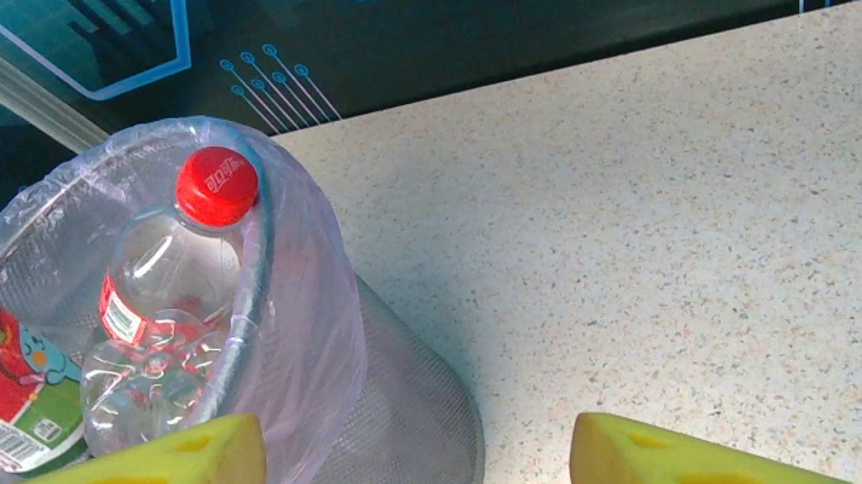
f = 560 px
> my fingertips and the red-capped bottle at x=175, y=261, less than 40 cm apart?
yes
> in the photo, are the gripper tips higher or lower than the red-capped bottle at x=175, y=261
lower
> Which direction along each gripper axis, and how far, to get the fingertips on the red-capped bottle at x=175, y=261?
left: 10.6 cm; down: 4.8 cm; forward: 14.9 cm
